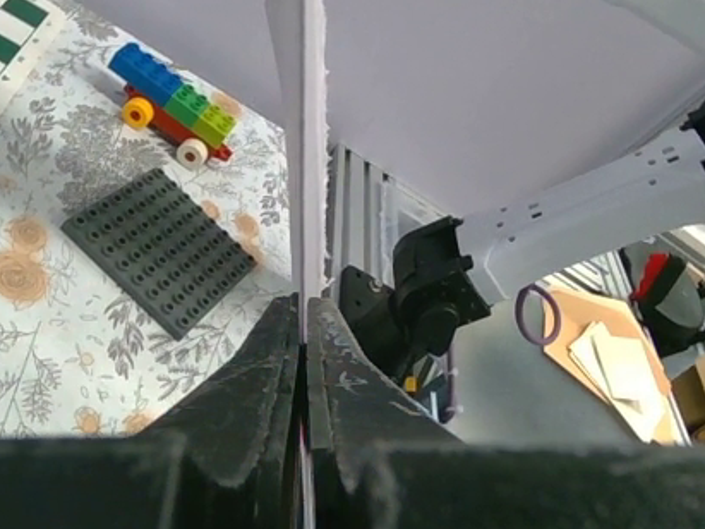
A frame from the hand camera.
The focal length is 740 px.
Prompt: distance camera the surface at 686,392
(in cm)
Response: 298.2 centimeters

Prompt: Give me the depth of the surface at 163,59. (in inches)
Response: 31.5 inches

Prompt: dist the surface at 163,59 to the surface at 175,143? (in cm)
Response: 14.7 centimeters

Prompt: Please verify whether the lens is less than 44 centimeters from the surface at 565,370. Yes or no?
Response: no

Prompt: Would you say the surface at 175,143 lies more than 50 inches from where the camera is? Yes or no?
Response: no

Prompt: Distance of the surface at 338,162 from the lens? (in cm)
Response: 89.1 centimeters

